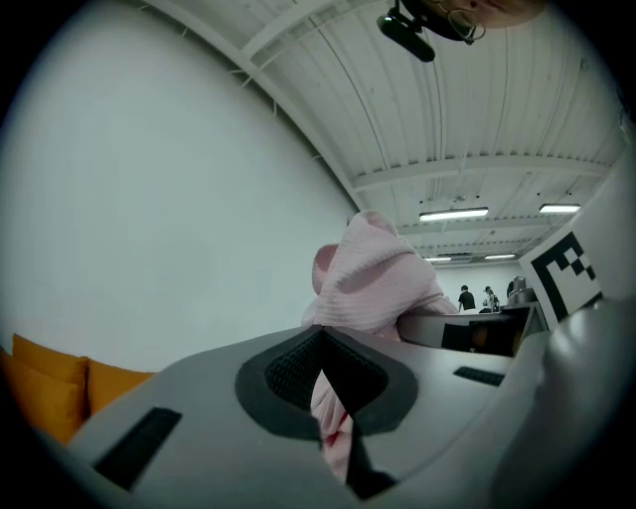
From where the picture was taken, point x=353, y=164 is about 156.3 cm away.
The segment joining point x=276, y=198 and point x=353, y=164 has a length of 111.1 cm.
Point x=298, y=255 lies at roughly 115.5 cm from the camera.
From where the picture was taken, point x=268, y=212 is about 93.1 cm away.
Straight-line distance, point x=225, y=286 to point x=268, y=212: 52.6 cm.
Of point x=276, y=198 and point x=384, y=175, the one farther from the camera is point x=384, y=175.
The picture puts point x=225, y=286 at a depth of 68.9 cm.
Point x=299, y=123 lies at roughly 100.6 cm from the camera.
